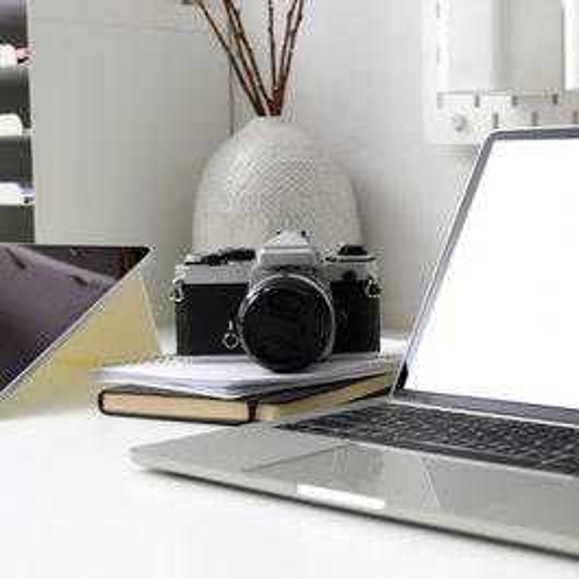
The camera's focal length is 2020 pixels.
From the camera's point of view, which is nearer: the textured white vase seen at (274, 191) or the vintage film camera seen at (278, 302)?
vintage film camera

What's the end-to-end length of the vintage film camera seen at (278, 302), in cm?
12.0

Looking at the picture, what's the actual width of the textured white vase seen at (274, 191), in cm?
11.8

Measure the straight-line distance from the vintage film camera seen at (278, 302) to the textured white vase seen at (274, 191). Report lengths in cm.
37.7

